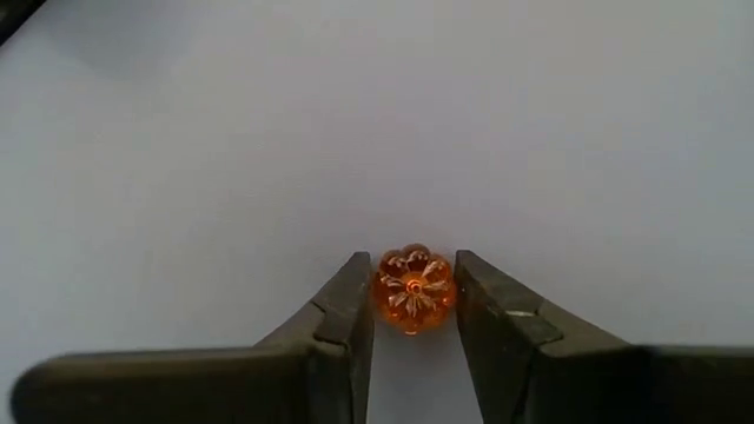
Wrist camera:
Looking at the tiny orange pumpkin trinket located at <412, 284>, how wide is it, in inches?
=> 0.8 inches wide.
